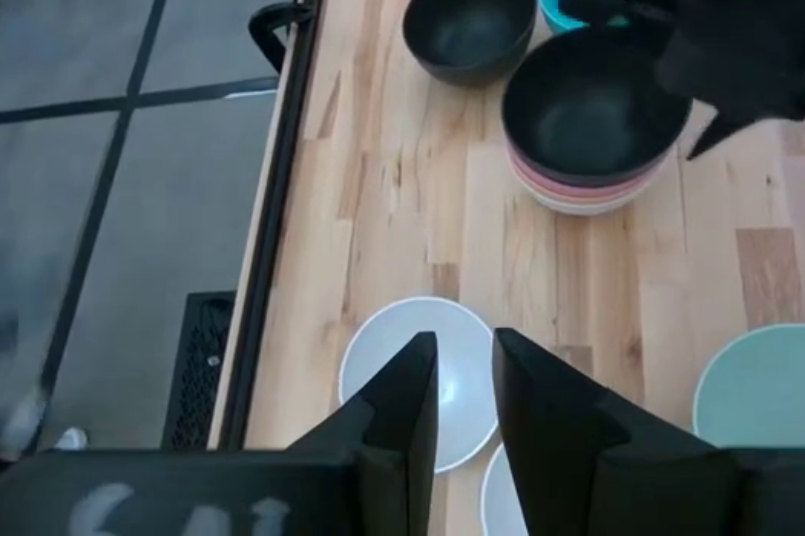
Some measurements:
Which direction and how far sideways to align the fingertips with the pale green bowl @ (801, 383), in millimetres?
Looks like 286 millimetres right.
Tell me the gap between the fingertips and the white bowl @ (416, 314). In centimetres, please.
I estimate 35.5 centimetres.
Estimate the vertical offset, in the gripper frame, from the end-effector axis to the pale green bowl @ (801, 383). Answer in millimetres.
It's 159 millimetres down.
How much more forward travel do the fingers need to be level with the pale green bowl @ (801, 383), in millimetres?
It's 229 millimetres.
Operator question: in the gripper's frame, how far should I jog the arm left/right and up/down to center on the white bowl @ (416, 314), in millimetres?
The gripper should go 11 millimetres left and 146 millimetres down.
